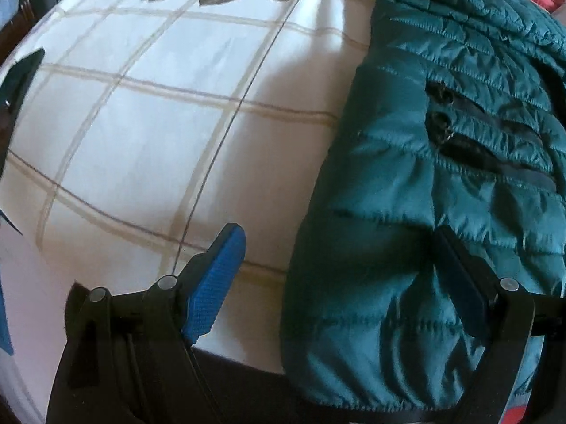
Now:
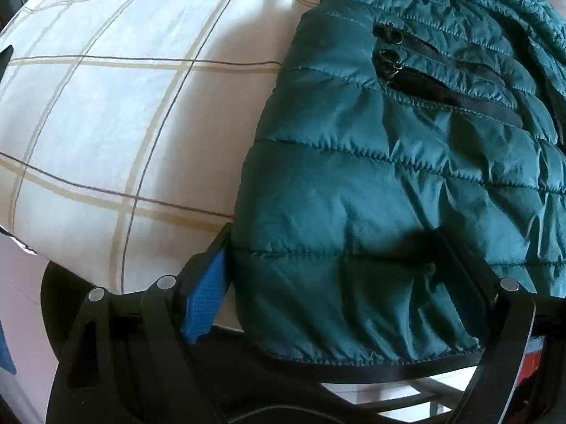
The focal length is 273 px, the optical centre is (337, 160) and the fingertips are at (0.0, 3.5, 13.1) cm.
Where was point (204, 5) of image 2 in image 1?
[250, 36]
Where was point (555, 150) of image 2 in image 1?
out of view
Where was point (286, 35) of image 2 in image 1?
[337, 82]
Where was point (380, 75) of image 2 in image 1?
[432, 140]
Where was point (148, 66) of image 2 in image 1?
[192, 100]
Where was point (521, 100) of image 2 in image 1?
[556, 161]
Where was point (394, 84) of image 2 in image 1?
[444, 150]
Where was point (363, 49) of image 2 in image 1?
[417, 112]
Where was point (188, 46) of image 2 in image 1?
[235, 83]
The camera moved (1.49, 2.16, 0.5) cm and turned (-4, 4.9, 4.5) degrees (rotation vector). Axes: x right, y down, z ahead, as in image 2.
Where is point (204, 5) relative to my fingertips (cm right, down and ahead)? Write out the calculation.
Same point in image 1: (250, 36)
Lens distortion: too large to triangulate
Depth by eye ≈ 18.3 cm
Right of the camera ≈ -11.2 cm
Down from the camera ≈ -13.1 cm
From the fingertips = (right, down, depth) - fingertips = (-11.2, -13.1, 18.3) - (0.0, 3.5, 13.1) = (-11.2, -16.6, 5.2) cm
Between the fingers? no
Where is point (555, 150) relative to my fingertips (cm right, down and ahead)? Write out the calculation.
Same point in image 1: out of view, so can't triangulate
Depth by eye ≈ 13.9 cm
Right of the camera ≈ 14.5 cm
Down from the camera ≈ -0.7 cm
From the fingertips = (right, down, depth) - fingertips = (14.5, -0.7, 13.9) - (0.0, 3.5, 13.1) = (14.5, -4.2, 0.8) cm
Between the fingers? no
